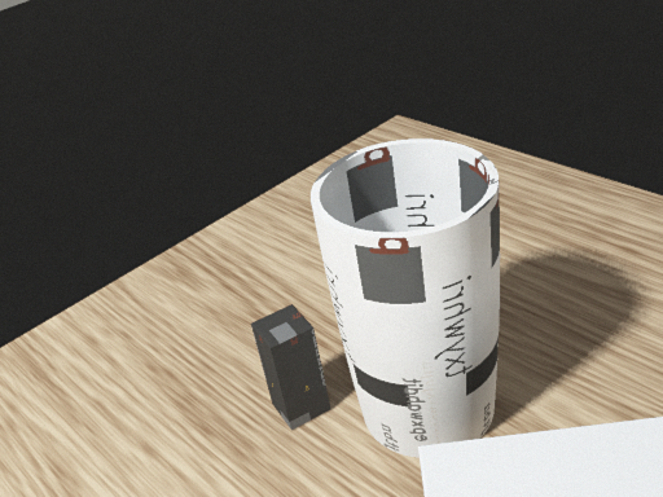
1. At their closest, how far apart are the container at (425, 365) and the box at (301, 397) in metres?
0.01 metres
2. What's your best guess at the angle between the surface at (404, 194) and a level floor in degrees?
89 deg
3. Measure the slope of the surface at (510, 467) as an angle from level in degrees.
0 deg
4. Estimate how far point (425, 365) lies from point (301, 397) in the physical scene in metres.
0.07 metres
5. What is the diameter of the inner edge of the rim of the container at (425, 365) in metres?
0.06 metres
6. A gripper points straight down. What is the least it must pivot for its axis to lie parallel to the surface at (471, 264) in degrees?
1 deg
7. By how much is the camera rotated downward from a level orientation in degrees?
35 deg
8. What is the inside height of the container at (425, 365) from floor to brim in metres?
0.11 metres
